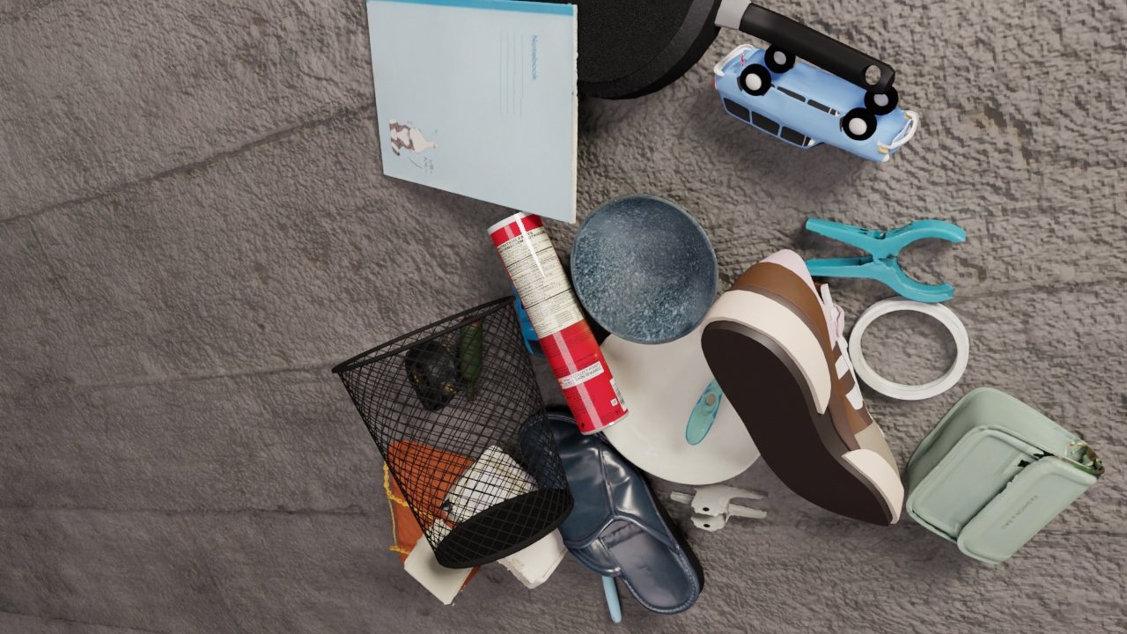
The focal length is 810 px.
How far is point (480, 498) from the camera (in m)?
0.844
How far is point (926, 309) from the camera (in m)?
0.678
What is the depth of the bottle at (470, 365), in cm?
88.7
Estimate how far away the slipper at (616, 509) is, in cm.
84.8
